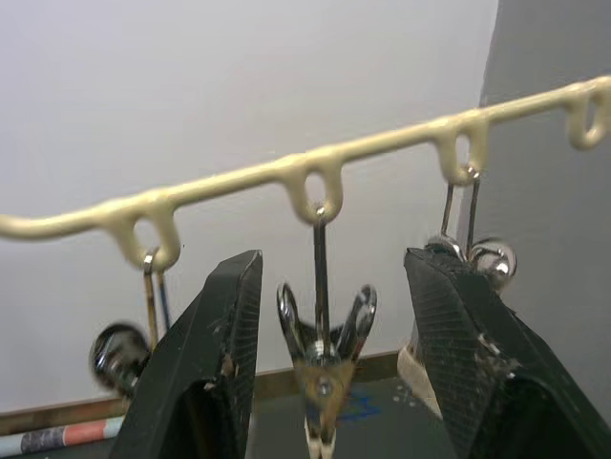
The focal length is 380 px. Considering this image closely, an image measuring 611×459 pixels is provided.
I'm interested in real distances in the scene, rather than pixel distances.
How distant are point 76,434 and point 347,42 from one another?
3.587 ft

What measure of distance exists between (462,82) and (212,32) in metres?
0.527

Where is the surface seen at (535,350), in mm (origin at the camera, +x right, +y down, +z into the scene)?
(39, 21, 61)

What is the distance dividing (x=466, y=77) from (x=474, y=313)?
0.867 metres

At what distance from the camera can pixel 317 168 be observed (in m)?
0.106

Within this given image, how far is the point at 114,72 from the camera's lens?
67.5 cm

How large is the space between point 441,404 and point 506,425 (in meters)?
0.018

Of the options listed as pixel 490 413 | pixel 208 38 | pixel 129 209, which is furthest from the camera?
pixel 208 38

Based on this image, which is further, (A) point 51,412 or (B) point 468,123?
(A) point 51,412

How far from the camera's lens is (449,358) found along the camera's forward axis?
0.075m

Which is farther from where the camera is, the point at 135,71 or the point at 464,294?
the point at 135,71

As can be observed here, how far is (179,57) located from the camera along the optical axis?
0.684 meters

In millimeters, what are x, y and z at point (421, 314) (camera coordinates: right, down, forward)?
(29, 22, 93)

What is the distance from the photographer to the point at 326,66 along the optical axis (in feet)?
2.431

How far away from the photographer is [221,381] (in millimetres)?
60

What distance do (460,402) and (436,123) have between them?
0.078 metres

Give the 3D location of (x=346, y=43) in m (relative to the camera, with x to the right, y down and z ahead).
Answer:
(0.082, -0.356, 0.724)

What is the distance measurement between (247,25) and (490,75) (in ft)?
1.631

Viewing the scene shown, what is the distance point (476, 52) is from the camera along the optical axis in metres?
0.779

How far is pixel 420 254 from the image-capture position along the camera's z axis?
0.097 meters

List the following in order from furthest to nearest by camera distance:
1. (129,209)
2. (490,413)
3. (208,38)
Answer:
(208,38)
(129,209)
(490,413)

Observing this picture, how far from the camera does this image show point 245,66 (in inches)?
28.13

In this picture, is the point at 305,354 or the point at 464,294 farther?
the point at 305,354
